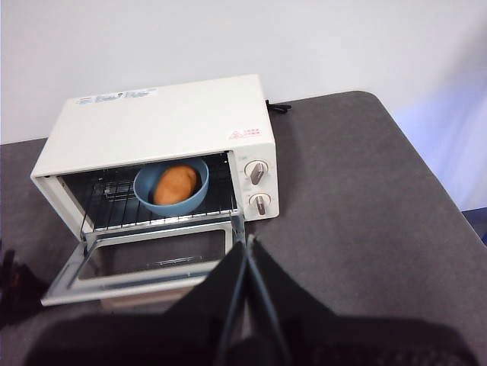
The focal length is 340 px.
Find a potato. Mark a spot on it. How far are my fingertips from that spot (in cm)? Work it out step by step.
Where the fingertips would meet: at (249, 248), depth ≈ 13.4 cm
Potato: at (175, 184), depth ≈ 56.2 cm
Forward = object depth - fingertip depth = 56.2 - 13.4 = 42.8 cm
Right of the fingertips ≈ -12.1 cm
Down from the fingertips ≈ -2.2 cm
Total distance = sqrt(forward^2 + right^2 + down^2) = sqrt(42.8^2 + (-12.1)^2 + (-2.2)^2) = 44.5 cm
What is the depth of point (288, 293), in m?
0.090
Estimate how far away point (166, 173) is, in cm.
57.9
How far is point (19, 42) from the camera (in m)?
0.735
